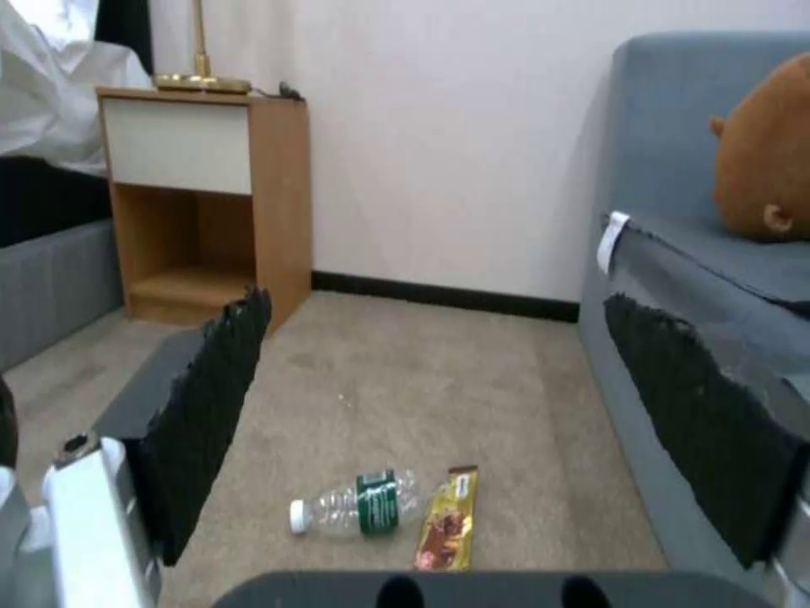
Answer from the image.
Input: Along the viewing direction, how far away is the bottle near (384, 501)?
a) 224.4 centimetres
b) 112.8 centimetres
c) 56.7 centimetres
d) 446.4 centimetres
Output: c) 56.7 centimetres
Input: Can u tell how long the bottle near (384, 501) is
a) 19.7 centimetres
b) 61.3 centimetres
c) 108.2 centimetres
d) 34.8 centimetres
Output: a) 19.7 centimetres
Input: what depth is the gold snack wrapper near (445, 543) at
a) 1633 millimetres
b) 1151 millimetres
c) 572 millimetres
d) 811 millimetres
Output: c) 572 millimetres
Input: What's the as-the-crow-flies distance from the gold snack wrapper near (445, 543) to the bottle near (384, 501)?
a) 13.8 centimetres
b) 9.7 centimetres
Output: b) 9.7 centimetres
